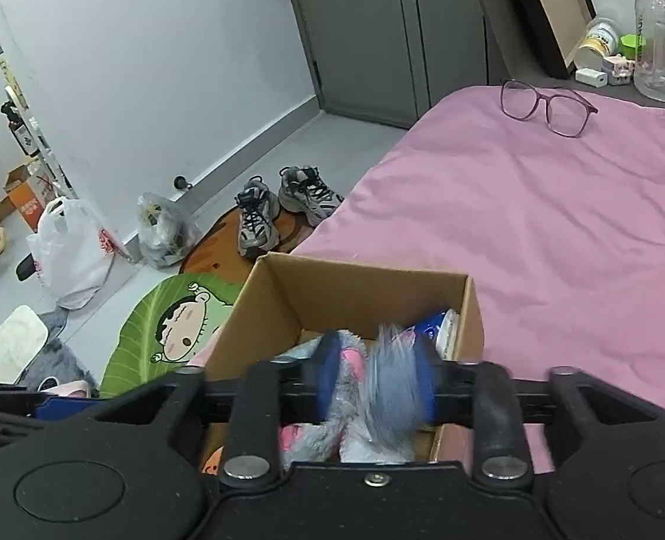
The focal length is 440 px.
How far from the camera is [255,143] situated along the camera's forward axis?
1491mm

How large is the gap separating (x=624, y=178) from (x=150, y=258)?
1.183 m

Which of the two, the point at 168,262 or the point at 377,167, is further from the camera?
the point at 168,262

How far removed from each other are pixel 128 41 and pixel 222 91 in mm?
382

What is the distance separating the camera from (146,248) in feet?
3.946

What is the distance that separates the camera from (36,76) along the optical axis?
884 millimetres

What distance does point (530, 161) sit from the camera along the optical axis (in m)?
0.443

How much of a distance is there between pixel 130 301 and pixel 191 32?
82.7 cm

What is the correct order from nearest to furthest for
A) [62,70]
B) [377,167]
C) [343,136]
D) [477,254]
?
1. [477,254]
2. [377,167]
3. [62,70]
4. [343,136]

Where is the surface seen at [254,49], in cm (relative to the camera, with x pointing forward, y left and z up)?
(135.3, 28.2, 74.3)

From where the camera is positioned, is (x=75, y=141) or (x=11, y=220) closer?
(x=75, y=141)

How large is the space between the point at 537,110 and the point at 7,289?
6.035ft

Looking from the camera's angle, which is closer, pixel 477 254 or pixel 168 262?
pixel 477 254

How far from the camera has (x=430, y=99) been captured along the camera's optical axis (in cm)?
131.6

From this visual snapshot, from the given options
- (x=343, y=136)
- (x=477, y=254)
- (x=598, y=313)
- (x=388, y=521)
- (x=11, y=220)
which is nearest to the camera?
(x=388, y=521)

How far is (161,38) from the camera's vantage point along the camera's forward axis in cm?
110.7

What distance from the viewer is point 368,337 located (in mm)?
357

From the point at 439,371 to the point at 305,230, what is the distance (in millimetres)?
1114

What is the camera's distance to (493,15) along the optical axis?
1.939ft

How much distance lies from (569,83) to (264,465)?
0.779 meters

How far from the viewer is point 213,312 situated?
3.503ft

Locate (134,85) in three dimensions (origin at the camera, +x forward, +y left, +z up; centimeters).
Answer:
(111.5, 59.3, 52.3)

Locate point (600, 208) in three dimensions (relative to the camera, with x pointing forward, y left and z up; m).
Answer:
(0.379, -0.267, 0.058)
